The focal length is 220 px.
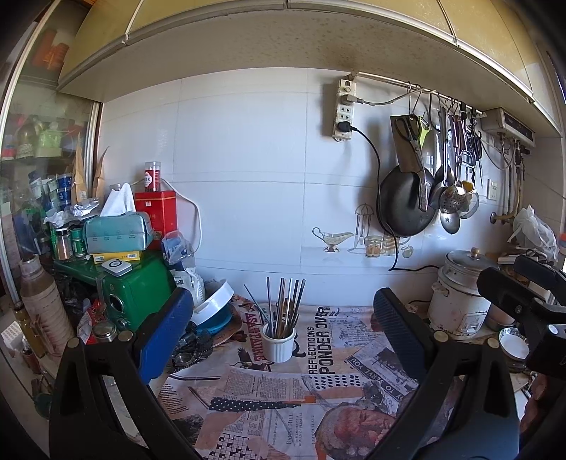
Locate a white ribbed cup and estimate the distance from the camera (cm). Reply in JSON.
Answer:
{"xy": [278, 342], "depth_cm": 48.9}

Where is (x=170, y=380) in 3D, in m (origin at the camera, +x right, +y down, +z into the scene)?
(-0.285, 0.384, 0.391)

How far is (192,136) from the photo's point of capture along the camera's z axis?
629mm

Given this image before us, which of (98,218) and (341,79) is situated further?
(341,79)

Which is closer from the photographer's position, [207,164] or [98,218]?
[98,218]

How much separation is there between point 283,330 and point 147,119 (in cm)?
85.4

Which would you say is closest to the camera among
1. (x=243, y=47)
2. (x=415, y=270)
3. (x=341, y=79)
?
(x=243, y=47)

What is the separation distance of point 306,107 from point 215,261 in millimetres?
589

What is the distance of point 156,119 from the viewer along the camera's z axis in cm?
61.7

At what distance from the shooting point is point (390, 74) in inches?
19.75

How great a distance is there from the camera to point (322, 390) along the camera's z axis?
417mm

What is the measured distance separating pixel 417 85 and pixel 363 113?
0.712ft

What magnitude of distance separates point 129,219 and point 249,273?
424mm

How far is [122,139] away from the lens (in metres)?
0.634

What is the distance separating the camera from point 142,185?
2.172 ft

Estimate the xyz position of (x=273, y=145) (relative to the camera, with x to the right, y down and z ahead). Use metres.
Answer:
(-0.030, -0.248, 0.627)

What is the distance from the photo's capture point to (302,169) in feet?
2.098

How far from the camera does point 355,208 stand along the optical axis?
2.157 ft
